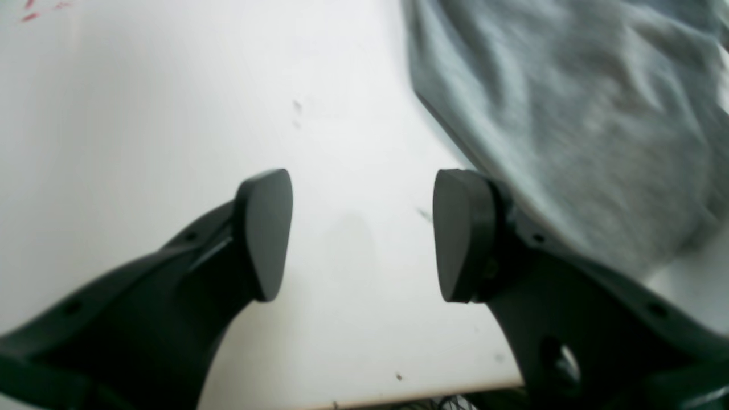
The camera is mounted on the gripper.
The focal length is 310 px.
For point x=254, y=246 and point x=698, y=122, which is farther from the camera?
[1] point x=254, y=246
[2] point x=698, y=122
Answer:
2
